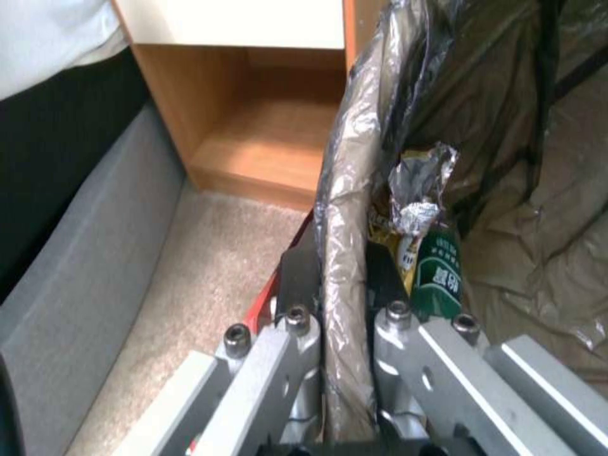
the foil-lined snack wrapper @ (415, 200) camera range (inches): 7
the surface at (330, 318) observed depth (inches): 4
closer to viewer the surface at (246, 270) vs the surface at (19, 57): surface at (19, 57)
